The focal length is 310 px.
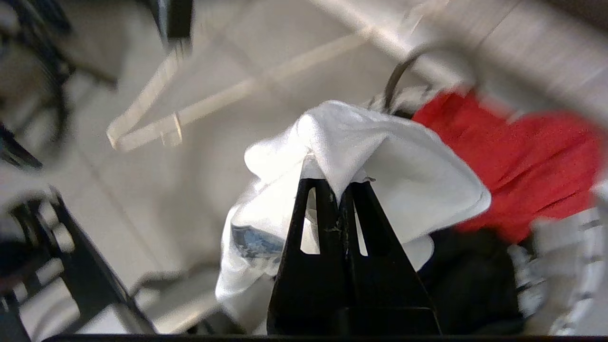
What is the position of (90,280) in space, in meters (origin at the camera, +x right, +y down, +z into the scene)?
(-0.377, 0.191, 0.532)

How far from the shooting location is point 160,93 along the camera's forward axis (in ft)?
3.27

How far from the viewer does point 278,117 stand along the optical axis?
86.1 cm

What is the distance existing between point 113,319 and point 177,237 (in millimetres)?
362

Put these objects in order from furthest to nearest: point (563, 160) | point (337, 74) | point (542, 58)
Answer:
point (337, 74) → point (542, 58) → point (563, 160)

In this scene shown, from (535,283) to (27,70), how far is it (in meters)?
1.71

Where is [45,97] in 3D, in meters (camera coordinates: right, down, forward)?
(-0.980, -0.278, 1.144)

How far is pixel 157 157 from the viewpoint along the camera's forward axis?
945 millimetres

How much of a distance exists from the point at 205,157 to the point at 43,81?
2.683ft

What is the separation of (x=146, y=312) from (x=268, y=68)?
684 millimetres

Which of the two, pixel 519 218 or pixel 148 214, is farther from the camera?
pixel 148 214

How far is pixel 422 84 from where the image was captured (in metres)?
0.75

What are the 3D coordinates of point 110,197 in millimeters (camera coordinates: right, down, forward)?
(-617, 84, 963)

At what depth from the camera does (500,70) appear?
0.49 m

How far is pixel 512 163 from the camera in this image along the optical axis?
0.34 metres

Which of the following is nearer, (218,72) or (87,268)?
(87,268)

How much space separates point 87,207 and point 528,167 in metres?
1.16

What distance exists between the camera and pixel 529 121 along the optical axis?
35.2 centimetres

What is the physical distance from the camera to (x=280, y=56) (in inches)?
35.48

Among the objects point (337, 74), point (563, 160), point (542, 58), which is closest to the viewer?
point (563, 160)

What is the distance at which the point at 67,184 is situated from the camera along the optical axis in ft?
3.36

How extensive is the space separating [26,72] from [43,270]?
1.10m

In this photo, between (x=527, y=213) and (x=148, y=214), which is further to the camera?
(x=148, y=214)
